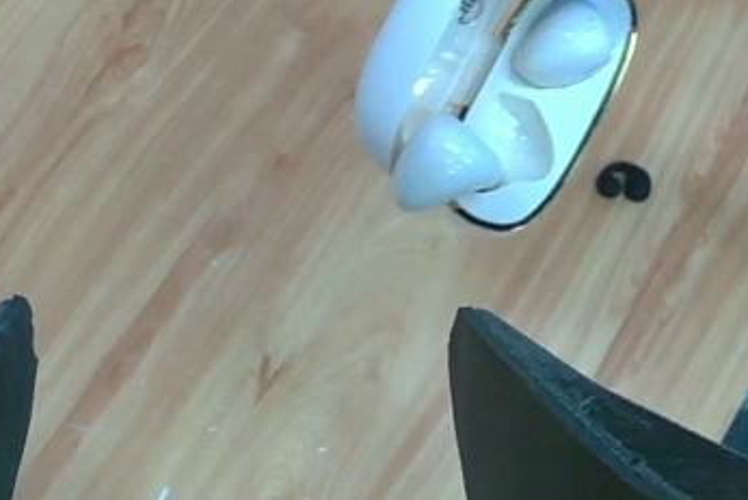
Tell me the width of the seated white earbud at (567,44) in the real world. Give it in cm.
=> About 1.7 centimetres.
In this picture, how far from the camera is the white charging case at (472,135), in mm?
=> Looks like 161 millimetres.
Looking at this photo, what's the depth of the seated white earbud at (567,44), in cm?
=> Roughly 17.0 centimetres from the viewpoint.
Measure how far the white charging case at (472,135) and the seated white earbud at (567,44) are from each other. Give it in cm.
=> It's about 2.7 centimetres.
